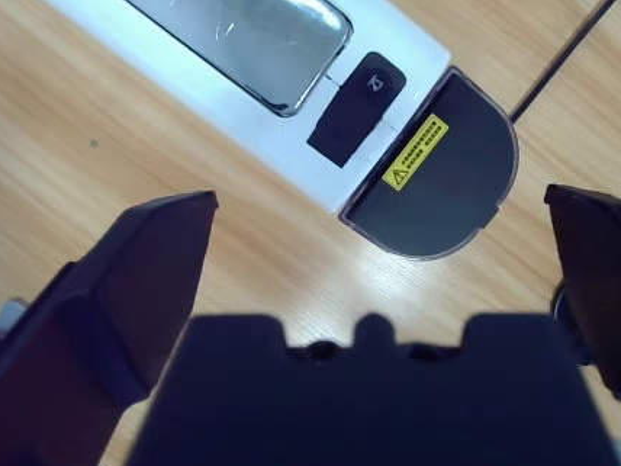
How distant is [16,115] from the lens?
1.401 ft

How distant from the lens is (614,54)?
0.350 metres

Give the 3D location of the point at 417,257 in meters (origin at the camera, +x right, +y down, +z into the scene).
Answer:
(0.061, 0.014, 0.241)

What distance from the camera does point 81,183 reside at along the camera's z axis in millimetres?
432

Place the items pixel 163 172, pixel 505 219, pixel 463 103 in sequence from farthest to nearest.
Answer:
1. pixel 163 172
2. pixel 505 219
3. pixel 463 103

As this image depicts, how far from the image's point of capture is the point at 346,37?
0.174 metres

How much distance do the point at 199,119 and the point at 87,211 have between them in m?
0.136

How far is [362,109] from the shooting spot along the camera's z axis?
176 mm

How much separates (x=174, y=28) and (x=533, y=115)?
0.320m

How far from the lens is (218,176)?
0.416 m

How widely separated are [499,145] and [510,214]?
0.191 metres

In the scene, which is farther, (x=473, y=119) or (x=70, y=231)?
(x=70, y=231)

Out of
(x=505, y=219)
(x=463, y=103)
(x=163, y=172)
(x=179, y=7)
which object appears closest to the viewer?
(x=179, y=7)

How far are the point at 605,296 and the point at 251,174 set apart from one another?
0.355m

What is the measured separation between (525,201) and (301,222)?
0.216 metres

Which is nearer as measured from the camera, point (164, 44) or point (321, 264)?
point (164, 44)

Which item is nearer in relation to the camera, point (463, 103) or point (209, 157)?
point (463, 103)

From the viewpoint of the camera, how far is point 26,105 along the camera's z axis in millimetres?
424

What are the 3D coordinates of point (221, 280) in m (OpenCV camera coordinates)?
(-0.084, 0.046, 0.434)

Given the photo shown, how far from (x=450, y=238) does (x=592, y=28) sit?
281mm

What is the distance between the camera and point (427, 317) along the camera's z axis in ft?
1.370

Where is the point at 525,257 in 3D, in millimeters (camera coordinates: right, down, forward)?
(209, 25, 395)

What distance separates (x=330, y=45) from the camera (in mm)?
174
